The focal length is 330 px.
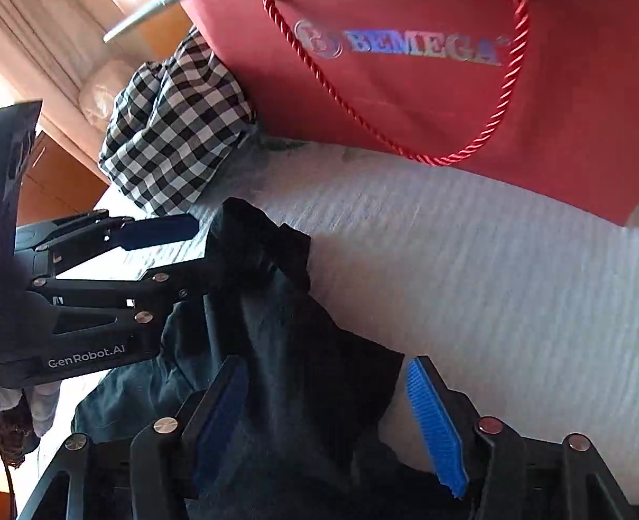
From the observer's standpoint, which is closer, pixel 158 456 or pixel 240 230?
pixel 158 456

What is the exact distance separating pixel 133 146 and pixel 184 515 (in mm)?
223

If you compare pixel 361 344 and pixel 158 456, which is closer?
pixel 158 456

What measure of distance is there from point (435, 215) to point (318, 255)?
0.229 feet

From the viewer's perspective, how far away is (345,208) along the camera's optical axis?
193 mm

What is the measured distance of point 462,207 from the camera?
168mm

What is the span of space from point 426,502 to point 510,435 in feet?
0.244

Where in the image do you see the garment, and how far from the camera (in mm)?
(306,394), 135 mm

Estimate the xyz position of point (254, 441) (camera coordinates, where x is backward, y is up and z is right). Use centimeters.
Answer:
(-14.0, -8.9, -3.2)

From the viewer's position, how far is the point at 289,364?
143 mm

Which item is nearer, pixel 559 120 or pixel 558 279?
pixel 559 120

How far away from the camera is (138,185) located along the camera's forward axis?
8.48 inches

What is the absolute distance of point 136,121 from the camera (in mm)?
213

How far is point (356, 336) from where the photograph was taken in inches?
6.11

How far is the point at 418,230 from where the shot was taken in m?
0.171

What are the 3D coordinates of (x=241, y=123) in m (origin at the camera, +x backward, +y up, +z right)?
(-0.198, 0.090, -0.052)

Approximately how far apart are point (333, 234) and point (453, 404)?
12.4 centimetres

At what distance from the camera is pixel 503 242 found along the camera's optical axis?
15.1 centimetres
